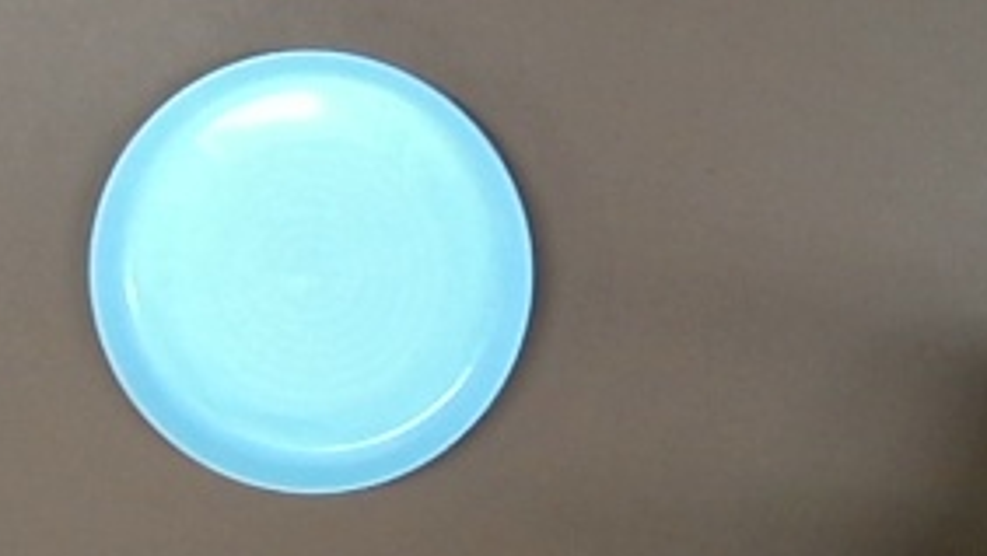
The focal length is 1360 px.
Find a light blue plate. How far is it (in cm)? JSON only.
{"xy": [309, 260], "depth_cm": 57.7}
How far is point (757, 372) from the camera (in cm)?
57.4
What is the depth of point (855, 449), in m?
0.57
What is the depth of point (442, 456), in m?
0.59
